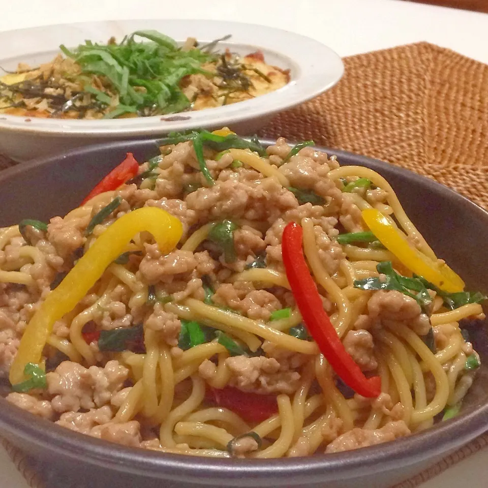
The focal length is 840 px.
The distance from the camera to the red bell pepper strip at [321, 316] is 29 cm.
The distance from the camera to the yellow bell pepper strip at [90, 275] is 30 cm.
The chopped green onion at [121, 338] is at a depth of 30 cm.
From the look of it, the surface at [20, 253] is 32 cm from the camera.
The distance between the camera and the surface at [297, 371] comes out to 30 cm.
